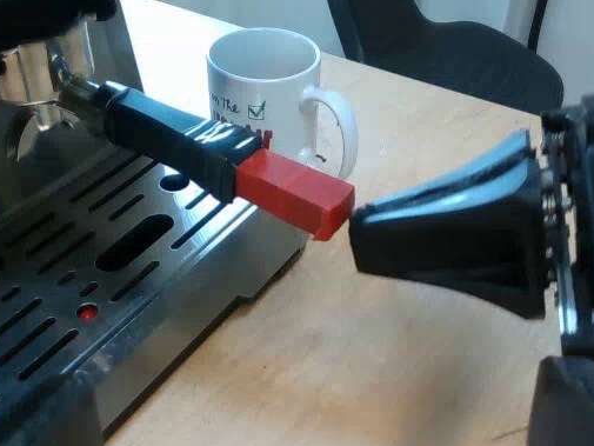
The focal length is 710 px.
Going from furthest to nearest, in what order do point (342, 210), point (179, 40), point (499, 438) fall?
point (179, 40) > point (499, 438) > point (342, 210)

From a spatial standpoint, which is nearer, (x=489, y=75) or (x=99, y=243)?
(x=99, y=243)

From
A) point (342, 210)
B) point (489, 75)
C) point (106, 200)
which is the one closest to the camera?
point (342, 210)

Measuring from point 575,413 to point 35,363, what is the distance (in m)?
0.295

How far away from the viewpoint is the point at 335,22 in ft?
3.317

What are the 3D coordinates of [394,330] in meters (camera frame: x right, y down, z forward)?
(0.060, 0.066, 0.438)

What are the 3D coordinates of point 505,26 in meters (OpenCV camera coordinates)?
(0.408, -0.384, 1.432)

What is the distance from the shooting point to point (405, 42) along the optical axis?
1.088 m

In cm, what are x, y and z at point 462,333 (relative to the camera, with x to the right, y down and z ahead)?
(10.2, 6.8, 43.8)

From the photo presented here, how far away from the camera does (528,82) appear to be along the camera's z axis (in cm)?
109.5

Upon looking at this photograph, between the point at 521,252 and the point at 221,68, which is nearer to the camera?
the point at 521,252

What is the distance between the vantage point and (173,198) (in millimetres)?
441

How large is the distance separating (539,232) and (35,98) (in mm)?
232

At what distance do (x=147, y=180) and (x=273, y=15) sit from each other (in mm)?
1280

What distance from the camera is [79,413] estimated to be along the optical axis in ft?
0.354

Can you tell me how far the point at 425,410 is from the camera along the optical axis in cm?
39.2

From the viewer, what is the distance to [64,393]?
0.104 m

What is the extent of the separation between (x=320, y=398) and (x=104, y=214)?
6.62 inches

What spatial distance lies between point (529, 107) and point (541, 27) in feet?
1.662

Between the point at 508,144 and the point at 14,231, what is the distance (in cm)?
28.3

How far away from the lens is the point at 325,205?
27.5 centimetres

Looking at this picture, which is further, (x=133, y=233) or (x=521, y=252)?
(x=133, y=233)

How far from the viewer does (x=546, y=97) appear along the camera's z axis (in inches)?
41.84
